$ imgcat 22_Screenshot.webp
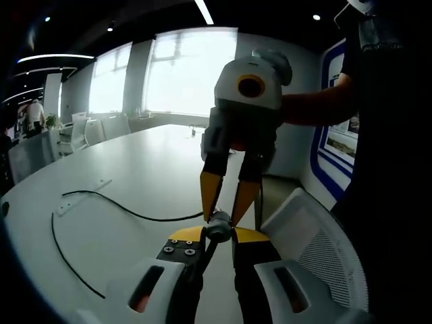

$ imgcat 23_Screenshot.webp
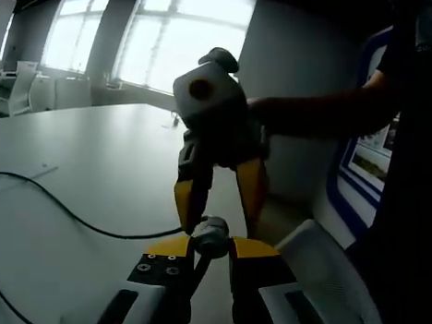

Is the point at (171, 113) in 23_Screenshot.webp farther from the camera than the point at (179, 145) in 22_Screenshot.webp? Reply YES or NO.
YES

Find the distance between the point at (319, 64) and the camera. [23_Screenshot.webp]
1.89 m

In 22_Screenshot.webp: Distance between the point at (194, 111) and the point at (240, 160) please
1.85 m

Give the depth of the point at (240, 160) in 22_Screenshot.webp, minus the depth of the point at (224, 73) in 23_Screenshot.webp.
0.72 m

